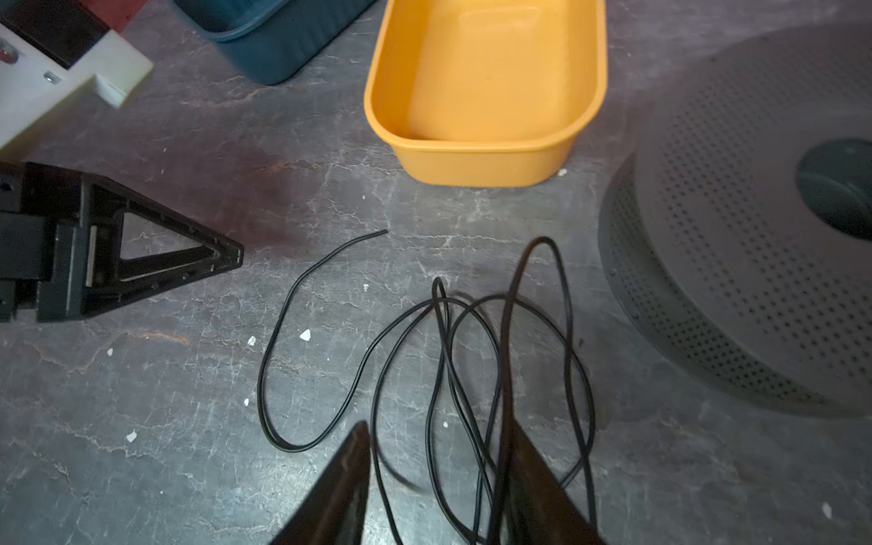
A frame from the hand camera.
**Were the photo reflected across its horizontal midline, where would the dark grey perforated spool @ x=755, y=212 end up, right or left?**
right

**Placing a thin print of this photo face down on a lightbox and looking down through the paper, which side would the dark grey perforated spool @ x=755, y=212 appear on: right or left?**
left

